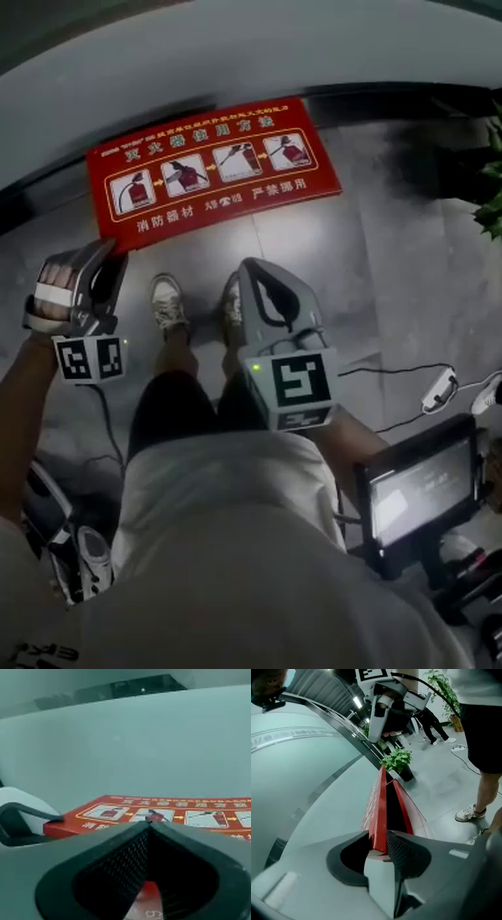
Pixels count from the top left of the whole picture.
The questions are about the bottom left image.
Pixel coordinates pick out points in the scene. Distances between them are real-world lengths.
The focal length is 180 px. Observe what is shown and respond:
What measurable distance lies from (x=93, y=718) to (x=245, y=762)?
403mm

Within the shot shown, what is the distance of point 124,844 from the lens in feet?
0.309

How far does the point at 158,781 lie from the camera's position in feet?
1.601

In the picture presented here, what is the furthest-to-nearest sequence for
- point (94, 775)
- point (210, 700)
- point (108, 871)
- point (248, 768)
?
point (94, 775)
point (248, 768)
point (210, 700)
point (108, 871)

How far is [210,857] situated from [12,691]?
63.0 centimetres

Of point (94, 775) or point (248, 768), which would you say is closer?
point (248, 768)

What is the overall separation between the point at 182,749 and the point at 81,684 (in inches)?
11.73

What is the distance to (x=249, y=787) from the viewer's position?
0.423 meters

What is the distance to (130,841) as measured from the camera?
0.099m

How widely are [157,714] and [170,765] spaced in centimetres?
13.9

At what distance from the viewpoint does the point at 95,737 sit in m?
0.461

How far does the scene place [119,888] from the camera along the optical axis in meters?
0.095

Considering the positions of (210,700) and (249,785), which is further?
(249,785)

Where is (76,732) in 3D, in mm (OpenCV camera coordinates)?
(-138, -163, 470)

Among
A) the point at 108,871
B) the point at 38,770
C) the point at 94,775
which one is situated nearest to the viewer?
the point at 108,871

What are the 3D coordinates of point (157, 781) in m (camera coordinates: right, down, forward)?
(0.087, -0.034, 0.489)

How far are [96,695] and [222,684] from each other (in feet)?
0.962

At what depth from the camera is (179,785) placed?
1.565 ft

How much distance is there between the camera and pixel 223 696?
0.303 meters

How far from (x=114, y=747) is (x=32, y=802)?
0.278m

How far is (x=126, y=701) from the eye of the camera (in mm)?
375

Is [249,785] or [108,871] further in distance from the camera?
[249,785]

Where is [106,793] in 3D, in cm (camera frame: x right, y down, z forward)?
(-5.9, -0.3, 57.5)
